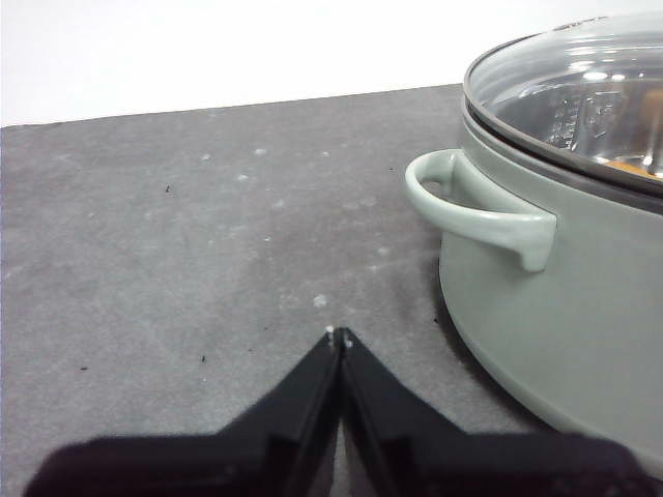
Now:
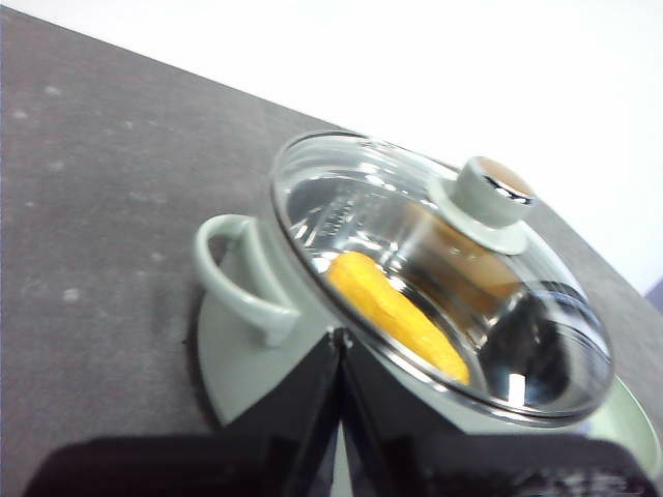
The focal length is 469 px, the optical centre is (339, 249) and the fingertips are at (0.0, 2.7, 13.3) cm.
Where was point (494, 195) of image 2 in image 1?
out of view
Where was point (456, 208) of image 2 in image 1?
out of view
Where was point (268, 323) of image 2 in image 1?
[519, 238]
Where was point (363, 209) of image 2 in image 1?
[592, 118]
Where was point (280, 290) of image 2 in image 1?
[520, 200]
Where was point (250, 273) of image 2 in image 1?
[476, 199]
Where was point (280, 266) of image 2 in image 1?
[510, 176]
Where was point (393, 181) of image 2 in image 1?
[620, 69]
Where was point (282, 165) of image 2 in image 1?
[473, 91]
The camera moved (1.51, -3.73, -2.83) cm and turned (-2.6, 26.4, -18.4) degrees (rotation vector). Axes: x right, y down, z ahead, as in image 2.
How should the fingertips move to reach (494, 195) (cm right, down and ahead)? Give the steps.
Match in image 1: out of view, so can't triangulate
Depth ~ 25.3 cm
Right of the camera = (x - centre x) * depth / focal length = (494 - 339) * 25.3 / 469 = 8.4 cm
Down from the camera = (y - centre y) * depth / focal length = (195 - 249) * 25.3 / 469 = -2.9 cm
Offset = (right, down, depth) - fingertips = (8.4, -2.9, 25.3) - (0.0, 2.7, 13.3) = (8.4, -5.6, 12.0) cm
Between the fingers? no
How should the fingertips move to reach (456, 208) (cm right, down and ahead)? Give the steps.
Match in image 1: out of view, so can't triangulate
Depth ~ 26.5 cm
Right of the camera = (x - centre x) * depth / focal length = (456 - 339) * 26.5 / 469 = 6.6 cm
Down from the camera = (y - centre y) * depth / focal length = (208 - 249) * 26.5 / 469 = -2.3 cm
Offset = (right, down, depth) - fingertips = (6.6, -2.3, 26.5) - (0.0, 2.7, 13.3) = (6.6, -5.0, 13.2) cm
Between the fingers? no
